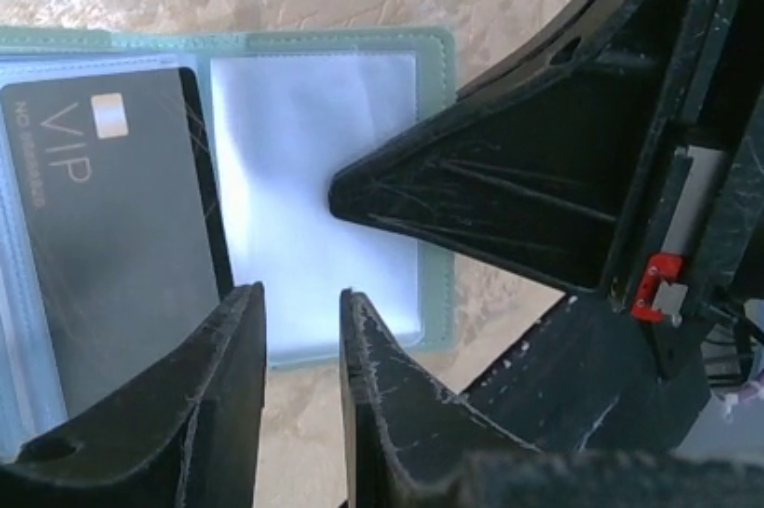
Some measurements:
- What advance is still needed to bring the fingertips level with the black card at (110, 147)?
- That'd be 5.4 centimeters.
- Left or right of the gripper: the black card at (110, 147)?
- Left, I think.
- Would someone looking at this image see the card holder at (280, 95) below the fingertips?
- No.
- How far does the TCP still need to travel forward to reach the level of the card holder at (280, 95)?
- I'd say 8.0 centimeters.
